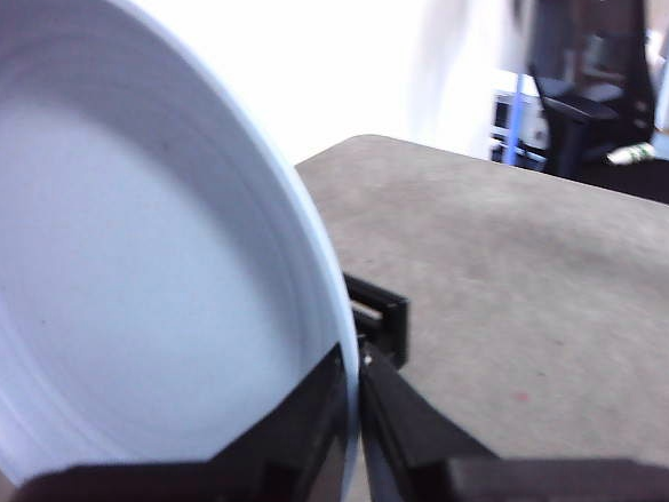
1. what depth is the rack at (382, 320) at
Estimated at 49.6 centimeters.
2. Find the depth of the spot at pixel (638, 157).
I'd say 163.8 centimeters.
3. What's the 3D distance the spot at pixel (638, 157) to the rack at (382, 320)?
approx 151.5 centimeters
